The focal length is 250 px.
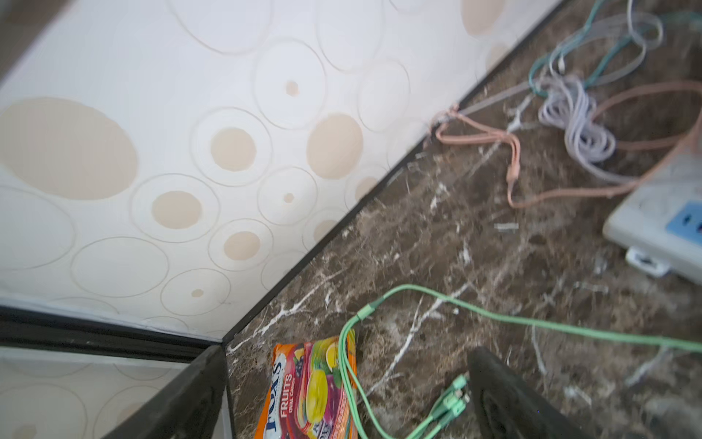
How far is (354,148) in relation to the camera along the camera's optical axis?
430mm

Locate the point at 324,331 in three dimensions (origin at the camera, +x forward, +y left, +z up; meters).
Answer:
(0.373, 0.035, -0.160)

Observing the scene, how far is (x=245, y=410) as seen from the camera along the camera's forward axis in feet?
1.244

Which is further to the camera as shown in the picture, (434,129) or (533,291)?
(434,129)

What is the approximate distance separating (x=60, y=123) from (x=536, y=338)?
51.9cm

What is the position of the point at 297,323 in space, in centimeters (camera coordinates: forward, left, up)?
(40.5, 8.3, -16.1)

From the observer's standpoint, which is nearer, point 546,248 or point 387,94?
point 546,248

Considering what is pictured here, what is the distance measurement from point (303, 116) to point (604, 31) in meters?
0.462

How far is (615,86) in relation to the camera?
1.053 ft

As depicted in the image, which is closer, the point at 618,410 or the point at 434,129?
the point at 618,410

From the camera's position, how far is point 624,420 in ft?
0.651

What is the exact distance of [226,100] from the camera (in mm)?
303

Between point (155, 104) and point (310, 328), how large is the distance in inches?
13.38

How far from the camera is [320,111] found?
369mm

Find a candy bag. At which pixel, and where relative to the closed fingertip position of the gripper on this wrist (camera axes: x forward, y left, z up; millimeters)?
(307, 391), offset (217, 50, -153)

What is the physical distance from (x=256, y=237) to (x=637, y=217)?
47.3cm

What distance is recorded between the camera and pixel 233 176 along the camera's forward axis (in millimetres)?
356

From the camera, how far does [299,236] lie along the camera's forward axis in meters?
0.468
